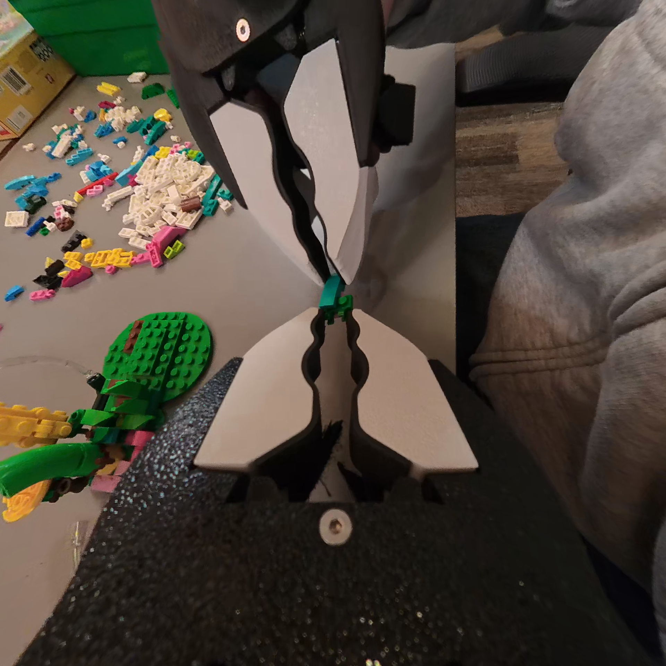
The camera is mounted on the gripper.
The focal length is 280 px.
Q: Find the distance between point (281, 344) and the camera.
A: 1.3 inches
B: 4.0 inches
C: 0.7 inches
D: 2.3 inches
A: B
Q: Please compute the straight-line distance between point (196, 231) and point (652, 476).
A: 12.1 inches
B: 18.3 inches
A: A
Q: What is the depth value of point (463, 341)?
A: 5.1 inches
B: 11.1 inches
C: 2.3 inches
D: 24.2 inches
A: B
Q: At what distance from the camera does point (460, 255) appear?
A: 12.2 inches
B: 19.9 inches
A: A
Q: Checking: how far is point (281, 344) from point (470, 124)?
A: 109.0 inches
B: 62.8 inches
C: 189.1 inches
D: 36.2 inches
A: B
